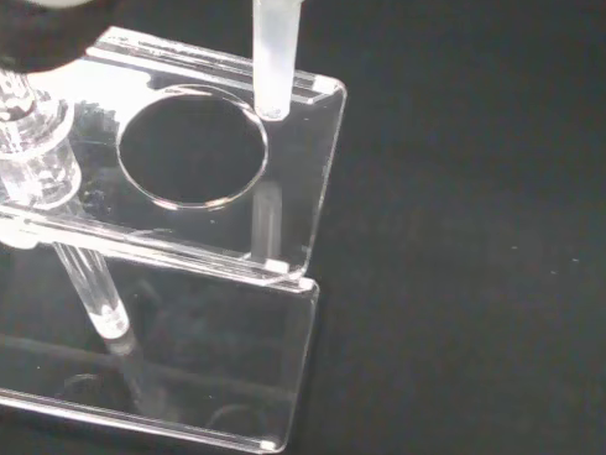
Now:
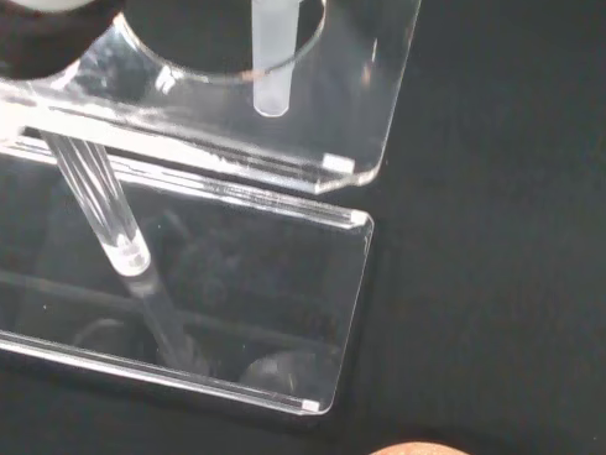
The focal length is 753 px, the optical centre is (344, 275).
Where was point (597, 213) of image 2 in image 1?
[505, 277]
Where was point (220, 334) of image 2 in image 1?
[189, 386]
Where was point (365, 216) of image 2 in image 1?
[311, 283]
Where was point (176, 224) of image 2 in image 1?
[150, 292]
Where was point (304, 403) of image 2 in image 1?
[262, 444]
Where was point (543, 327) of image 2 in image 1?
[461, 374]
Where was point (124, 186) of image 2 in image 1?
[107, 262]
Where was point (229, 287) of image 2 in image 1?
[196, 345]
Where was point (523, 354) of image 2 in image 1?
[445, 397]
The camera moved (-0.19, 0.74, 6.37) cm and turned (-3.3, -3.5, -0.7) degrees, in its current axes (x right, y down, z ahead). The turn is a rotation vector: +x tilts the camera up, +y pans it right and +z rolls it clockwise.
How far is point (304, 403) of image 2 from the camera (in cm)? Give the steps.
Same point in image 1: (262, 444)
Lens distortion: small
Without the rotation = (262, 444) rotated by (3.3, 3.5, 0.7) degrees = (307, 398)
Disparity in y = 398 - 403 = -5 px, too small to triangulate
Depth ≈ 31.7 cm
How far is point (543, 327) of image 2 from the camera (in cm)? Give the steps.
Same point in image 1: (461, 374)
Lens distortion: small
Without the rotation = (461, 374) rotated by (3.3, 3.5, 0.7) degrees = (507, 333)
Disparity in x = 507 - 543 = -36 px
Pixels from centre = 507 - 344 = 163 px
Depth = (focal length · move right - pixels from centre · move ahead) / disparity = (753 · (-0.19) - 163 · 6.37) / (-36) = (-143.07 - 1038.31) / (-36) = -1181.38 / (-36) = 32.8 cm
